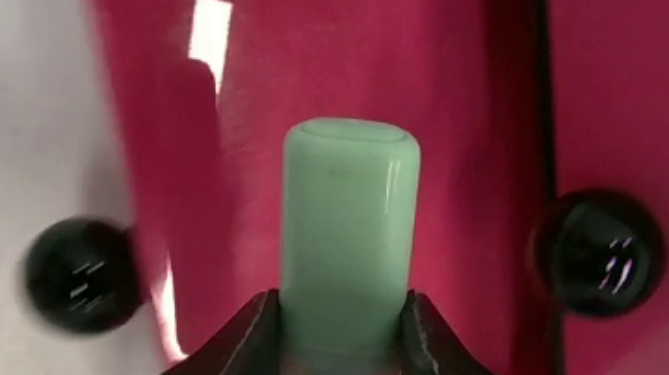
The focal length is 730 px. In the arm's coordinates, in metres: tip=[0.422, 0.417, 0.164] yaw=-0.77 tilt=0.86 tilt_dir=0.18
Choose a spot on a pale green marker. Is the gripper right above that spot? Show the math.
Pale green marker: pixel (350, 325)
Going straight down, the gripper lands at: (341, 305)
Gap right in the image ≈ -0.008 m
Gap up in the image ≈ 0.002 m
Image right, in the arm's axes = (cos(yaw), sin(yaw)) = (cos(-0.77), sin(-0.77)) = (0.718, -0.696)
Image up, in the arm's axes = (-sin(yaw), cos(yaw)) = (0.696, 0.718)
Move = gap right × image right + gap up × image up = -0.008 × (0.718, -0.696) + 0.002 × (0.696, 0.718) = (-0.004, 0.007) m
New position = tip + move = (0.422, 0.417) + (-0.004, 0.007) = (0.418, 0.424) m
Length of the move = √((-0.004)² + 0.007²) = 0.008 m
Lined up (within 0.02 m)? 0.008 < 0.02, so yes
